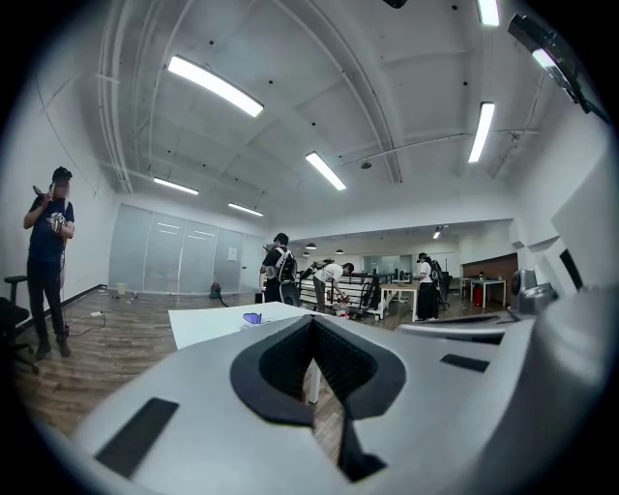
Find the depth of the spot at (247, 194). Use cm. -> 453 cm
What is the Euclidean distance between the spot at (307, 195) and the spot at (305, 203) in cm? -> 29 cm
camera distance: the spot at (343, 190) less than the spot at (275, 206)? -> Yes
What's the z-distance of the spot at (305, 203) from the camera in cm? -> 516 cm
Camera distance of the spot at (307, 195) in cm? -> 503 cm
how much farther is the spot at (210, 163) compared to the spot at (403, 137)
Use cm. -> 122 cm
